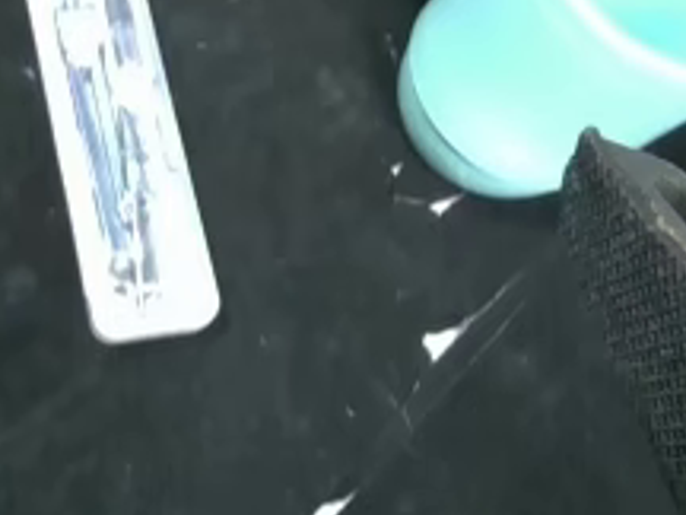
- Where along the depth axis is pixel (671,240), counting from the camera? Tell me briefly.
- From the lens, pixel (671,240) is about 109 mm away.
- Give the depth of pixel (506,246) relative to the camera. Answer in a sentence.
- The distance between the camera and pixel (506,246) comes out to 346 mm.
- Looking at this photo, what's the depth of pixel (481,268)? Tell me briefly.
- The z-distance from the camera to pixel (481,268) is 340 mm.
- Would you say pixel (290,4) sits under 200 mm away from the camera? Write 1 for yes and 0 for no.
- 0
